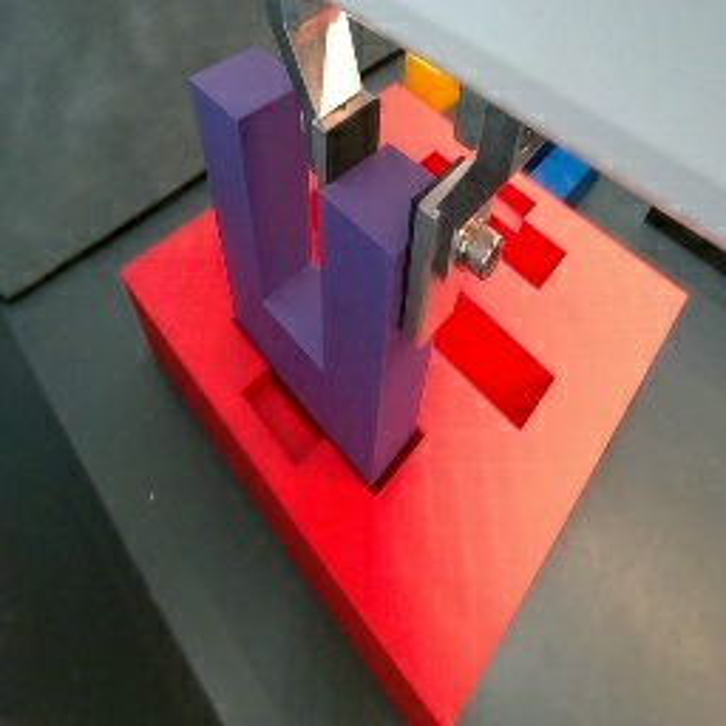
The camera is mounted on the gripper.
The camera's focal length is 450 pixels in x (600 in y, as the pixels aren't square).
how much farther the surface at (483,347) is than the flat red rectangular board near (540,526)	3 inches.
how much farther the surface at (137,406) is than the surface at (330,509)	3 inches.
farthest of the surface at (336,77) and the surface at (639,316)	The surface at (639,316).
